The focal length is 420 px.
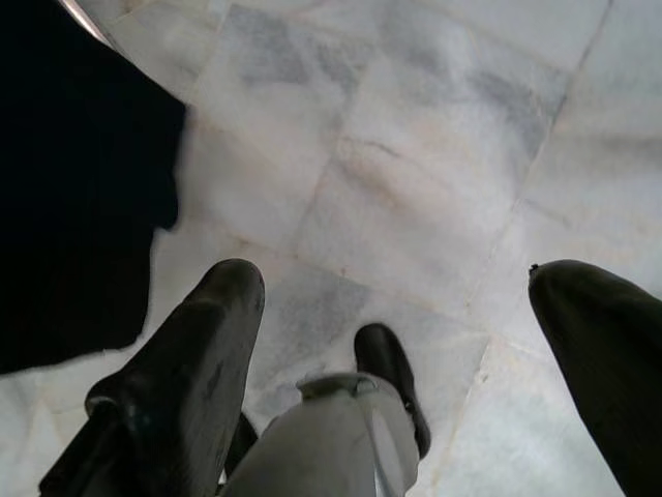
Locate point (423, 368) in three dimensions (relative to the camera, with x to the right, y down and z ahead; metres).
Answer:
(0.131, 0.181, 0.594)

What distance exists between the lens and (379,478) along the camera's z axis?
8.77 inches

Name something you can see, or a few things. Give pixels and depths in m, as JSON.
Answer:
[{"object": "pale marble floor", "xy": [413, 155], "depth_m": 0.614}]

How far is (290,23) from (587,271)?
2.258 feet

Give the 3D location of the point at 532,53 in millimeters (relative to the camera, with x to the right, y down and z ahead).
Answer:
(283, -266, 587)

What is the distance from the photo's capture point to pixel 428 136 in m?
0.61

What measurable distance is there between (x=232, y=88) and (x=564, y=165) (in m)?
0.52

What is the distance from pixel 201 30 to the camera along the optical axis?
0.70 metres

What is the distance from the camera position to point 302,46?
2.159 feet

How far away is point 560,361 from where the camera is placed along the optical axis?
3.63 inches

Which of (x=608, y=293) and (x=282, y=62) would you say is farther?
(x=282, y=62)

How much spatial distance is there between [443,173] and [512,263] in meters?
0.16

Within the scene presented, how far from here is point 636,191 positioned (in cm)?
55.5

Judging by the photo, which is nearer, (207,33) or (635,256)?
(635,256)

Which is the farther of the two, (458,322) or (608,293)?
(458,322)

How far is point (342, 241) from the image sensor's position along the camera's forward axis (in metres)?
0.63

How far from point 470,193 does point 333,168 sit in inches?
8.02

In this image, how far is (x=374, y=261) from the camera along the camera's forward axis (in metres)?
0.62
